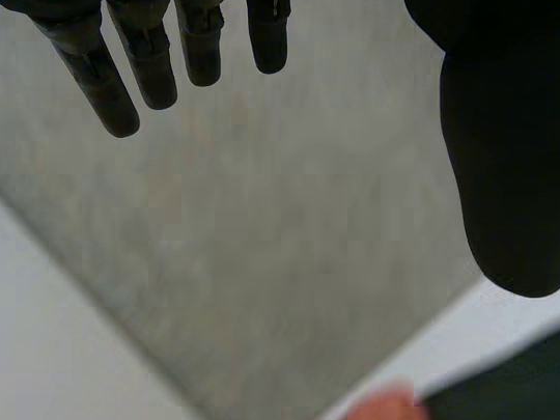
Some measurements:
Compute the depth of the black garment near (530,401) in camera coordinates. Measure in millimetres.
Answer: Roughly 326 mm from the viewpoint.
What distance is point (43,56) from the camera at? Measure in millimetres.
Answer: Point (43,56) sits about 539 mm away.
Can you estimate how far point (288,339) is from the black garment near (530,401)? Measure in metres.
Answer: My estimate is 0.32 m.
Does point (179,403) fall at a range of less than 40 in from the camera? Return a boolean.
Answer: true
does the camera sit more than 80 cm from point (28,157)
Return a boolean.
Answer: false
